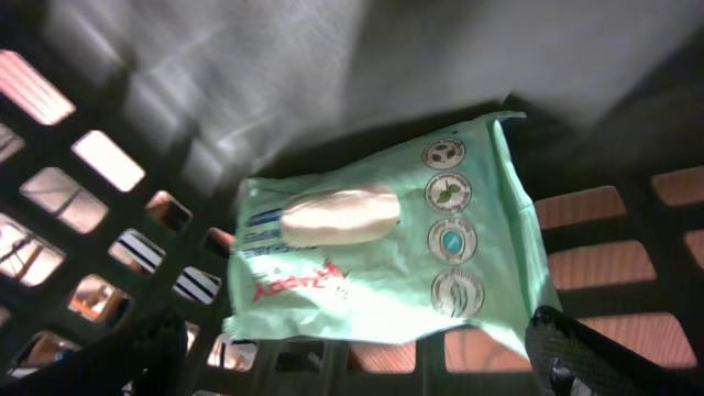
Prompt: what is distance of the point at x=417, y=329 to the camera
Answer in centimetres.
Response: 10.8 centimetres

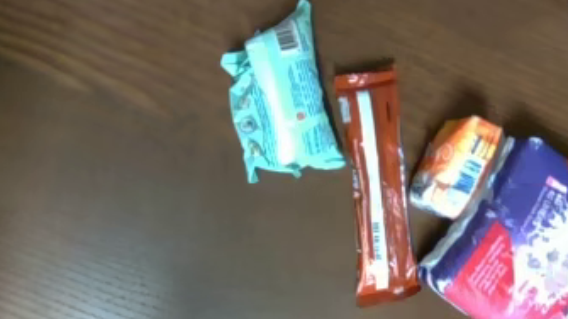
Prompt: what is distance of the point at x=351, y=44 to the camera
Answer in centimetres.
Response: 43.7 centimetres

